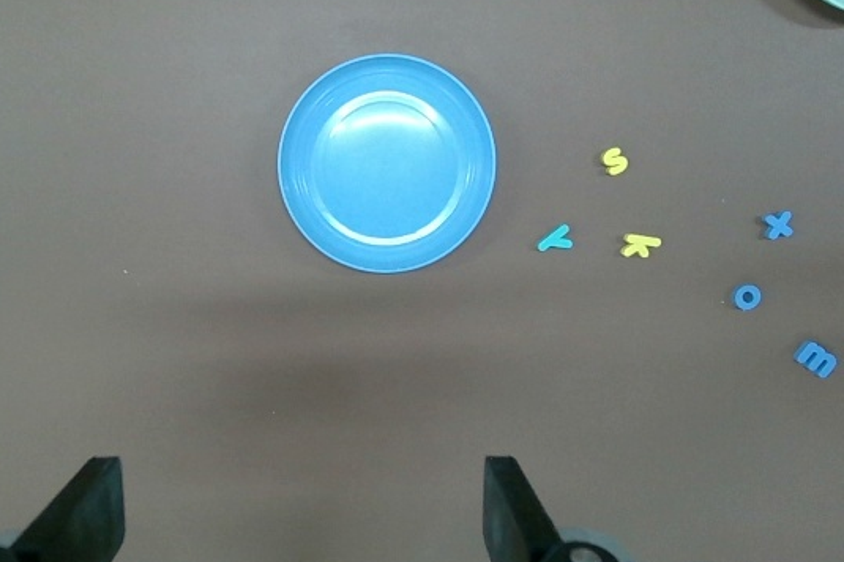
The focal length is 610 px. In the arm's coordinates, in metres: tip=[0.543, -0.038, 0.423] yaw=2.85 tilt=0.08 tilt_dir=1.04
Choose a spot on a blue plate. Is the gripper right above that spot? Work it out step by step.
Blue plate: at (387, 144)
Going straight down, the gripper lands at: (341, 232)
Error right in the picture ≈ 0.043 m
Error up in the picture ≈ 0.082 m
Picture right, in the arm's axes = (cos(yaw), sin(yaw)) = (cos(2.85), sin(2.85)) = (-0.958, 0.287)
Picture up, in the arm's axes = (-sin(yaw), cos(yaw)) = (-0.287, -0.958)
Move = error right × picture right + error up × picture up = 0.043 × (-0.958, 0.287) + 0.082 × (-0.287, -0.958) = (-0.065, -0.066) m
Target = tip + move = (0.543, -0.038) + (-0.065, -0.066) = (0.478, -0.104) m
Length of the move = √((-0.065)² + (-0.066)²) = 0.093 m
Lined up (within 0.02 m)? 0.093 ≥ 0.02, so no
